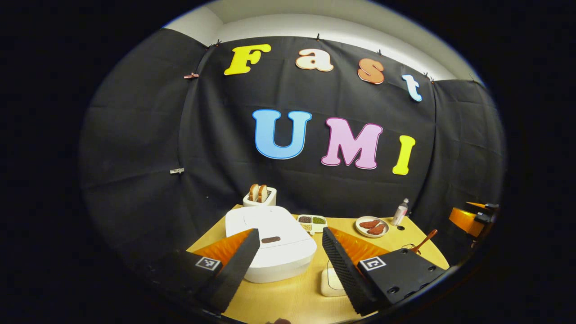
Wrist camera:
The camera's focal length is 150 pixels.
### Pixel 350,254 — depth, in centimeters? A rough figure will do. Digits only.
8

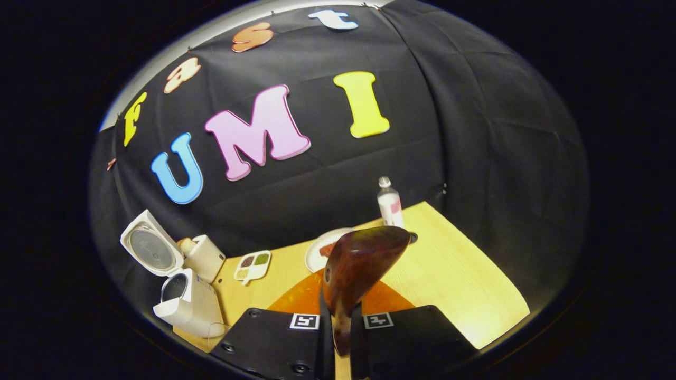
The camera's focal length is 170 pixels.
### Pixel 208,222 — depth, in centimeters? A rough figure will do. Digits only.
59

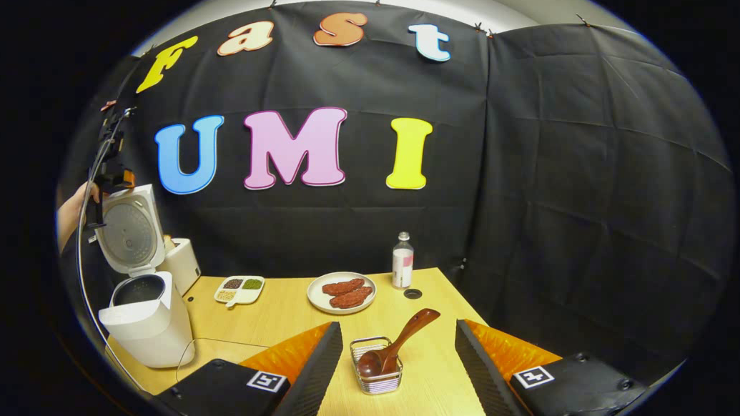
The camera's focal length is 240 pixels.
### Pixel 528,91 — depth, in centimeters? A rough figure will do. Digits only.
70

